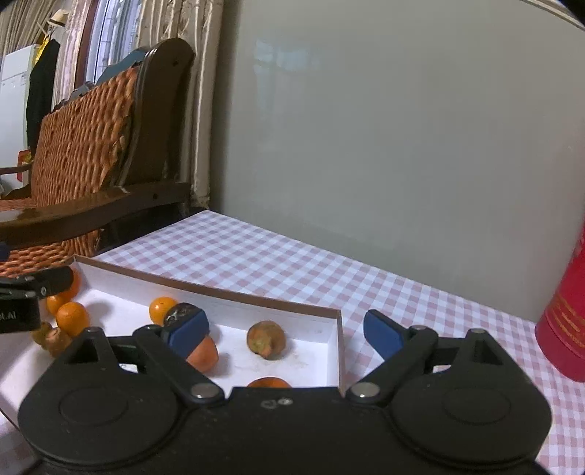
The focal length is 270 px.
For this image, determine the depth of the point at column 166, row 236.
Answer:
roughly 0.444 metres
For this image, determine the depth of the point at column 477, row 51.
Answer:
roughly 0.251 metres
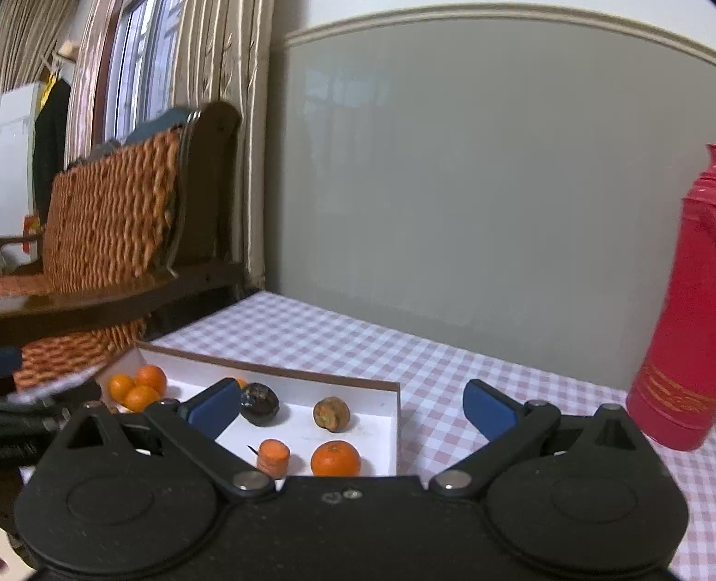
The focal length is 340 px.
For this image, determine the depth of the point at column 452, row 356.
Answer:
roughly 0.477 metres
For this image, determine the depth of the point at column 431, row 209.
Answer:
roughly 0.515 metres
